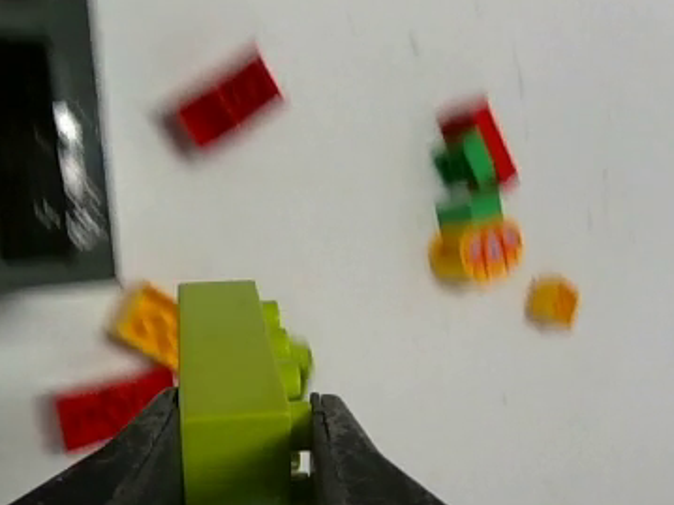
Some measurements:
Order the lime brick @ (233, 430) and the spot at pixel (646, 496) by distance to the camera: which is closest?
lime brick @ (233, 430)
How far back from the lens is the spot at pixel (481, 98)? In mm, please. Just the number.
566
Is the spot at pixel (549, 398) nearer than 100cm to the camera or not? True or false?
true
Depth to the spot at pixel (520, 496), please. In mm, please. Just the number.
579
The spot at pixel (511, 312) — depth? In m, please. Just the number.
0.578
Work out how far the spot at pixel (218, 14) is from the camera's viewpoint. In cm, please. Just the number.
43.5
